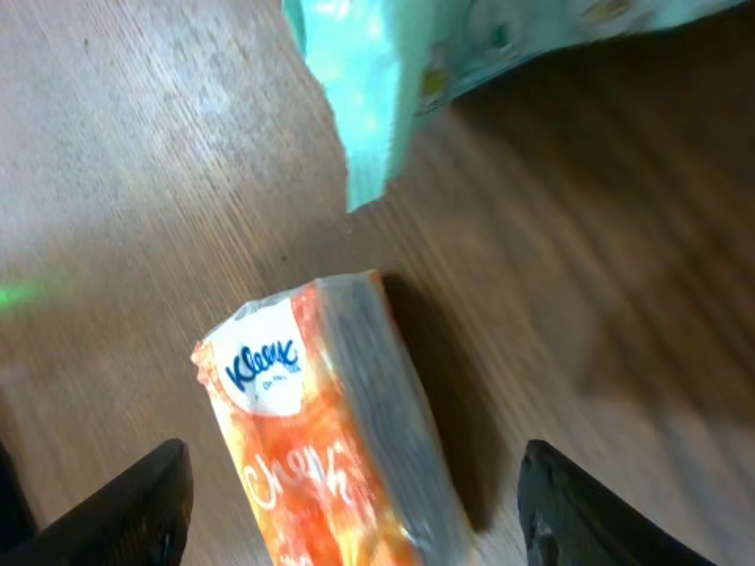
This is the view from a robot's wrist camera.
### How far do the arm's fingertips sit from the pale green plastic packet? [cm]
about 7 centimetres

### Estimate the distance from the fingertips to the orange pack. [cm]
about 2 centimetres

